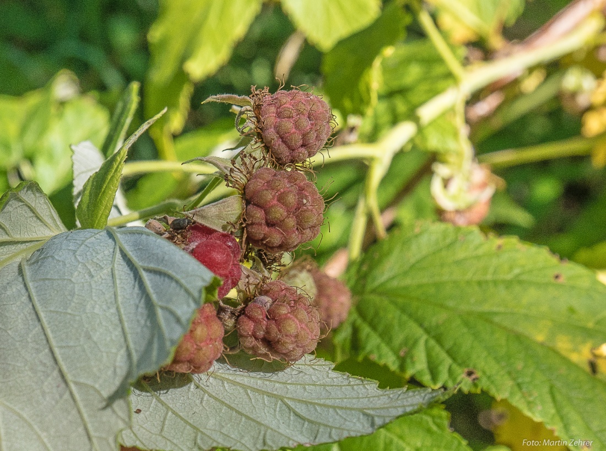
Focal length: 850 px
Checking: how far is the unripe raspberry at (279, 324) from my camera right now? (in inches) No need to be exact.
6 inches.
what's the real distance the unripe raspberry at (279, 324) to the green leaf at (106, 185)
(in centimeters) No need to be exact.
4 centimeters.
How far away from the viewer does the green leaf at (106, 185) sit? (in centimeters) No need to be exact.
15 centimeters.
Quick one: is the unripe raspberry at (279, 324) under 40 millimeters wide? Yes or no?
Yes.
